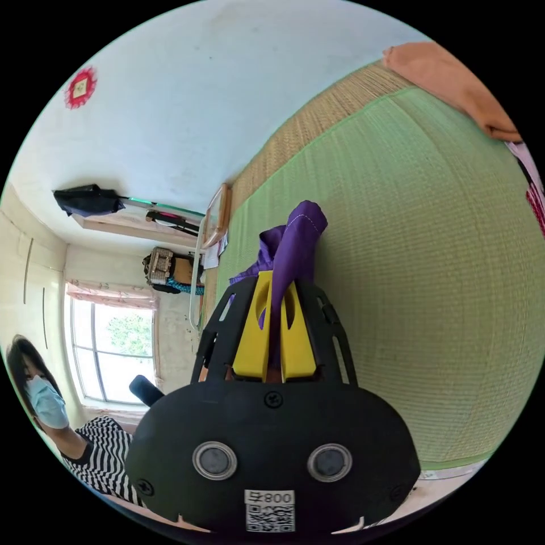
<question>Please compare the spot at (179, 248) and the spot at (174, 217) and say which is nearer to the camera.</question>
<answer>the spot at (174, 217)</answer>
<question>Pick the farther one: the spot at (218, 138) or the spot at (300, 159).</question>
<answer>the spot at (218, 138)</answer>
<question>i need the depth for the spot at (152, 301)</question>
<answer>about 2.90 metres</answer>
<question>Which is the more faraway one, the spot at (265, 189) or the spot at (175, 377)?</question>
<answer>the spot at (175, 377)</answer>
